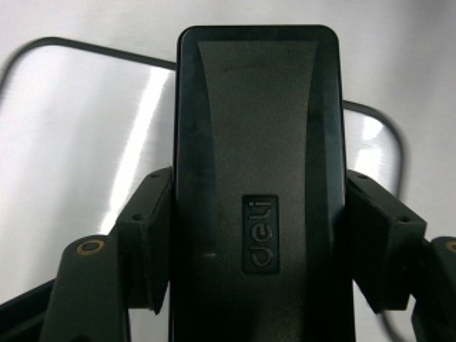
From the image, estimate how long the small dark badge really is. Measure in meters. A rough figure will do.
0.02 meters
